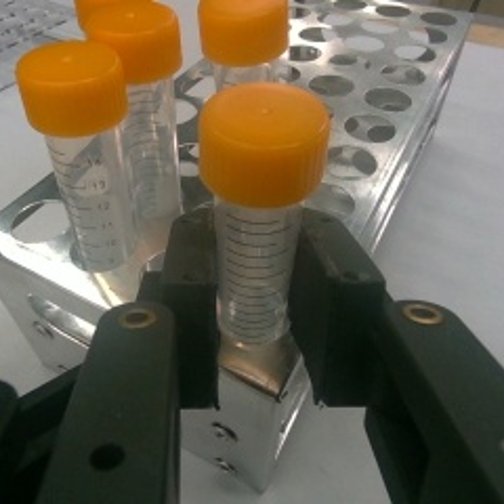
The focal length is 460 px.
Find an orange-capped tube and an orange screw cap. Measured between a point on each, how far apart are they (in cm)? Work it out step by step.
Orange-capped tube: at (265, 127), depth ≈ 6.6 cm
Orange screw cap: at (244, 26), depth ≈ 9.9 cm
Gap in the image plane ≈ 3.1 cm
Depth gap = 9.9 - 6.6 = 3.3 cm
Distance = sqrt(gap in the image plane^2 + depth gap^2) = sqrt(3.1^2 + 3.3^2) = 4.5 cm
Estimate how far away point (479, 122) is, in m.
0.301
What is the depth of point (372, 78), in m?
0.191
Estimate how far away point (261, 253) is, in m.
0.082
